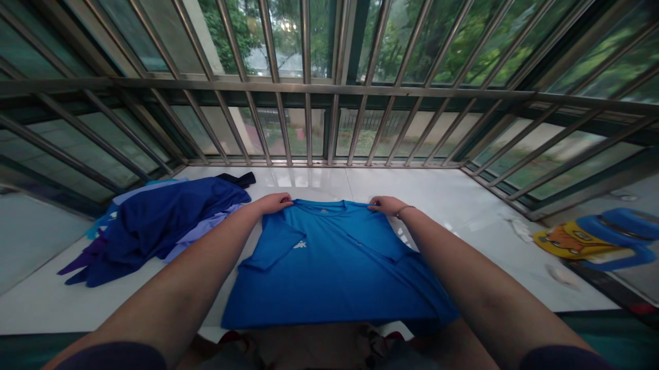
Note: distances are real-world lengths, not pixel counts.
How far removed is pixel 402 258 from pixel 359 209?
0.721 feet

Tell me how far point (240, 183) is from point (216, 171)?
210 mm

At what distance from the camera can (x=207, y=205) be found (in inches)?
19.62

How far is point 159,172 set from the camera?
2.285 ft

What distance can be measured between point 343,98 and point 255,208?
22.29 inches

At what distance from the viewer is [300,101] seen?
0.597 meters

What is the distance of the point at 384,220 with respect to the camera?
54.3 centimetres

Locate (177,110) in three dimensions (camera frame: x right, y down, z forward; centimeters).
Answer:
(-115.7, -72.5, 125.2)

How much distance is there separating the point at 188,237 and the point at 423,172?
3.374ft

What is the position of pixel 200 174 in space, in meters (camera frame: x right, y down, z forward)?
(-0.574, -0.031, 0.736)

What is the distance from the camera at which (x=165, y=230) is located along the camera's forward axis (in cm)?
39.7

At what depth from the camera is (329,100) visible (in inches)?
23.38

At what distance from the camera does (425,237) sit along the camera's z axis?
0.352 meters

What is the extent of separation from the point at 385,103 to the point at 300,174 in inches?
22.54

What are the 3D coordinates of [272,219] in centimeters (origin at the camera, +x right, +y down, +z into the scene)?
(-17.2, 17.0, 52.5)

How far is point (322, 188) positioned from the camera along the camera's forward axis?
39.48 inches

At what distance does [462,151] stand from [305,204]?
0.871 meters

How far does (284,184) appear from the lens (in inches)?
37.20
